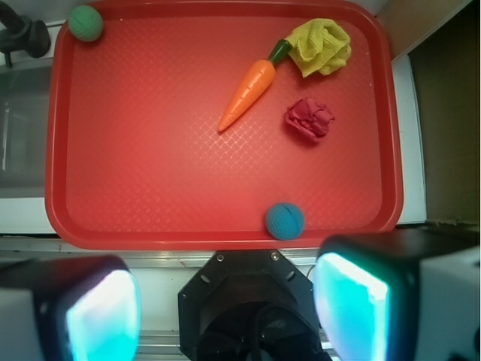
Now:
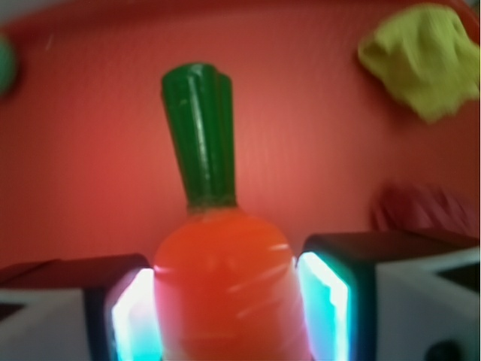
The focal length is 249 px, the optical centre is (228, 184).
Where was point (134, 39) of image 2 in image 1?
[169, 27]
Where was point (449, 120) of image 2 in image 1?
[333, 90]
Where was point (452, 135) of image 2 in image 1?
[334, 98]
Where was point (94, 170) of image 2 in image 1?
[137, 90]
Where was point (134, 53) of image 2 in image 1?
[168, 33]
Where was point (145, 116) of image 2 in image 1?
[169, 66]
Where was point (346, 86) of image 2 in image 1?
[277, 66]
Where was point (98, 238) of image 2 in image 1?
[133, 126]
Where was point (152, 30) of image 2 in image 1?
[180, 24]
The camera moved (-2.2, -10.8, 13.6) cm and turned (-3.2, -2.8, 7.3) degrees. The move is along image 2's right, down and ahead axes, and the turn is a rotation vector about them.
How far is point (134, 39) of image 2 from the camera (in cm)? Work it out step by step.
Match in image 1: (169, 27)
Lens distortion: too large to triangulate
Estimated depth: about 16.2 cm
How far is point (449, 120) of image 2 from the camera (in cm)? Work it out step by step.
Match in image 1: (333, 90)
Lens distortion: too large to triangulate
Estimated depth: about 15.7 cm
